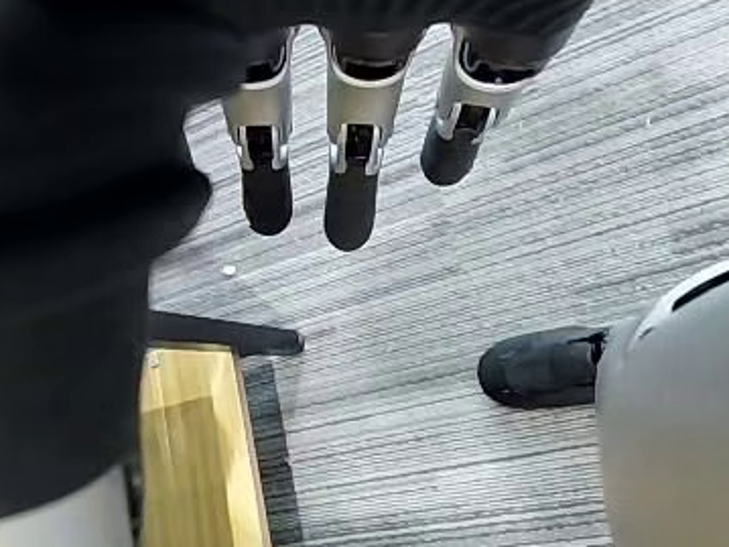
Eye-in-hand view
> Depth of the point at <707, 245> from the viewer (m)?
0.516 m.
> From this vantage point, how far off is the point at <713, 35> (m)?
0.532 m.
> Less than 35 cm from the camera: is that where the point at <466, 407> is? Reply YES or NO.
NO.
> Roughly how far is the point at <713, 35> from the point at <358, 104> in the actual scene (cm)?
52.5 cm.
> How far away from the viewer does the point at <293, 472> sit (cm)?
62.6 cm.
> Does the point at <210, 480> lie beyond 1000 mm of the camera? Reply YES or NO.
NO.
